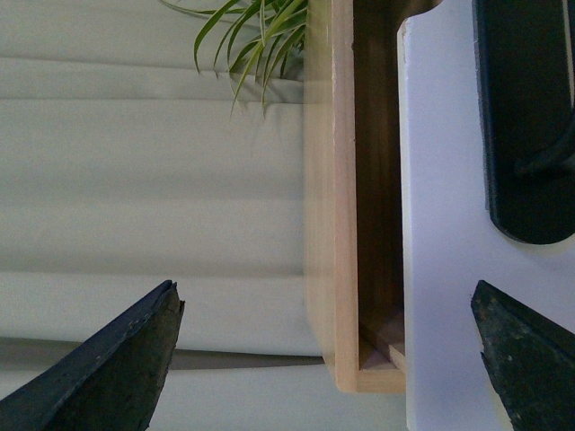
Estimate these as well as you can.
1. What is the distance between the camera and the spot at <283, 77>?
0.493 metres
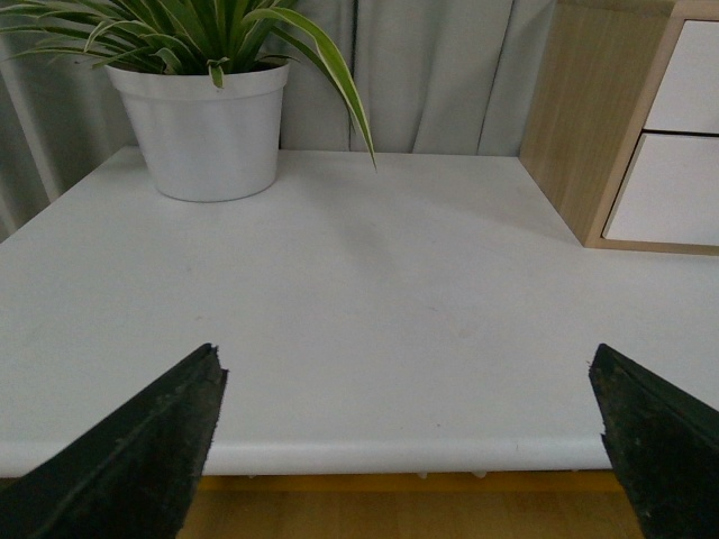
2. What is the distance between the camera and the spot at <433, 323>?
0.337 metres
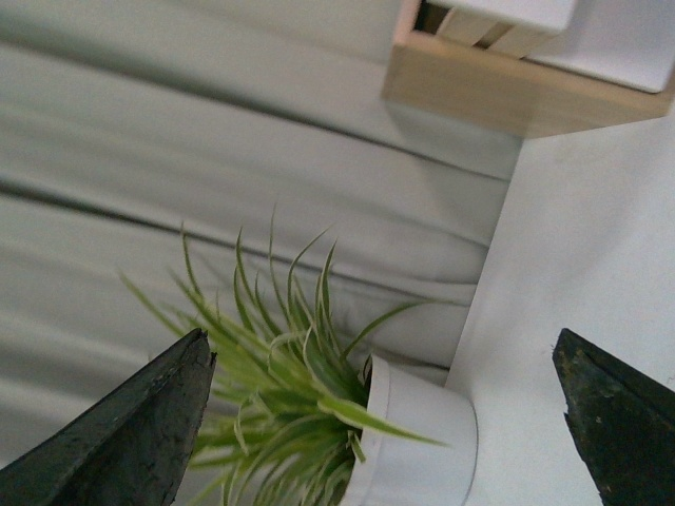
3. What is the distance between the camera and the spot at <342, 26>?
0.560 metres
